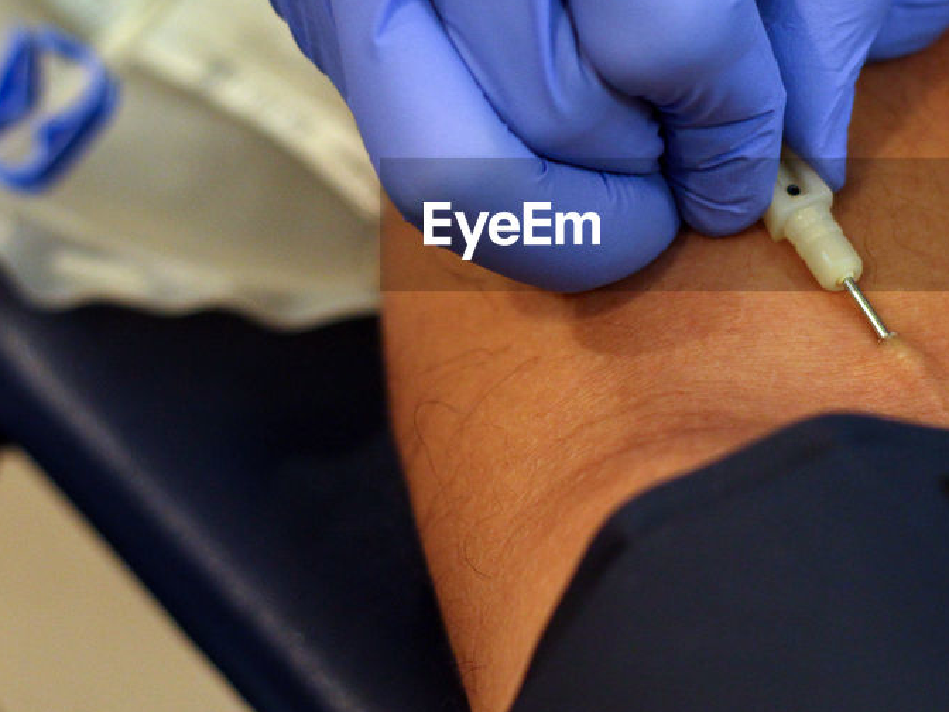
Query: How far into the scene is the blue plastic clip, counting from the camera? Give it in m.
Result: 0.312
